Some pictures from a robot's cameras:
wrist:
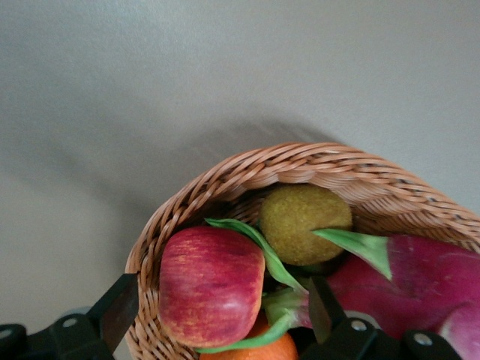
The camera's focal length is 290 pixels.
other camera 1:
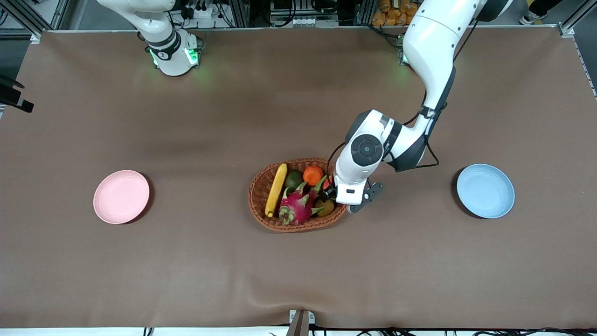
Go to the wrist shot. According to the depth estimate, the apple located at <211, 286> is 157 mm from the camera.
